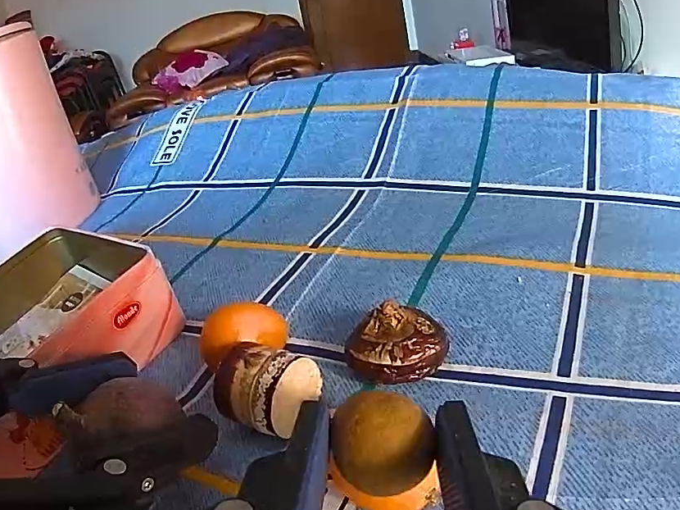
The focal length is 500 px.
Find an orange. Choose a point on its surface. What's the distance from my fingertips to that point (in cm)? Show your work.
Where the fingertips would meet: at (382, 425), depth ≈ 12.9 cm
Orange: at (238, 322), depth ≈ 21.1 cm
Forward = object depth − fingertip depth = 21.1 − 12.9 = 8.2 cm
Right of the fingertips ≈ -6.1 cm
Down from the fingertips ≈ -2.1 cm
Distance = √(forward² + right² + down²) = √(8.2² + (-6.1)² + (-2.1)²) = 10.4 cm
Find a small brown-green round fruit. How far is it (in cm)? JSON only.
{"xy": [383, 437], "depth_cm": 11.0}
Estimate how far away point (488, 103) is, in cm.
35.5
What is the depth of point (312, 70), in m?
3.162
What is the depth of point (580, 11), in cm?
137.1
